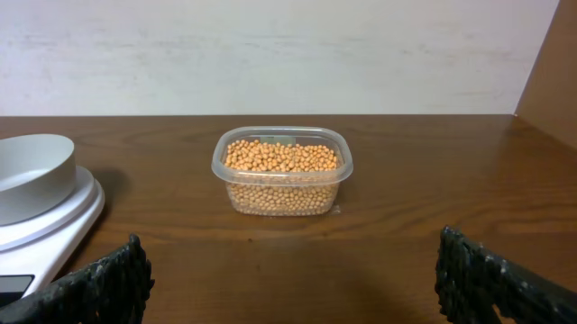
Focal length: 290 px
Measure the surface at (220, 90) to the surface at (220, 43), straight line. Answer in a sentence.
=> The 3D distance between the surface at (220, 90) and the surface at (220, 43) comes to 3.4 inches.
Work out how far the surface at (239, 202) is from the camera's viewpoint. Answer in a sentence.
=> The distance between the camera and the surface at (239, 202) comes out to 13.4 inches.
I want to know how far the surface at (34, 27) is from the camera. Answer in a sentence.
=> The surface at (34, 27) lies at roughly 19.5 inches from the camera.
what's the real distance the surface at (315, 102) to the surface at (209, 78)
Answer in a sentence.
=> As the crow flies, the surface at (315, 102) to the surface at (209, 78) is 8.5 inches.
